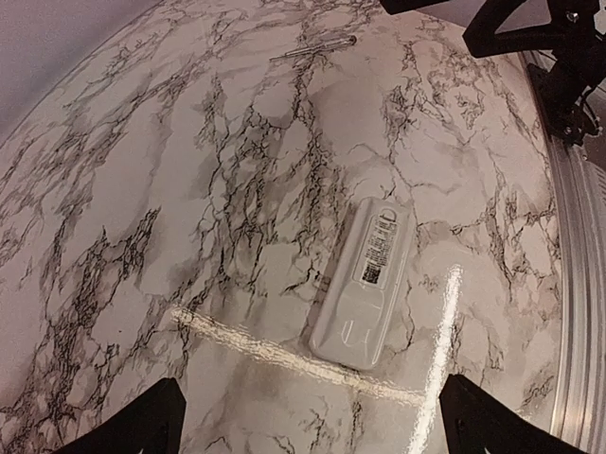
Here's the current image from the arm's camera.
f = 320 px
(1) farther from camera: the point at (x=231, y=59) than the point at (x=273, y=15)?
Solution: no
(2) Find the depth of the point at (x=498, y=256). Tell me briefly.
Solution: I'd estimate 25.3 cm.
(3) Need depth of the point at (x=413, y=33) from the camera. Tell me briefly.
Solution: 43.7 cm.
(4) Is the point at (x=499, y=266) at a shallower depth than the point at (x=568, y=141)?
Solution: yes
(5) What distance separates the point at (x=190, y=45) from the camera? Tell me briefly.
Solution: About 38.8 cm.
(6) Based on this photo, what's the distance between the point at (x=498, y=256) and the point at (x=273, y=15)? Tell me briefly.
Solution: Roughly 47.9 cm.
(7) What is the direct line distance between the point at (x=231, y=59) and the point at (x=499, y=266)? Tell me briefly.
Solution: 39.2 cm
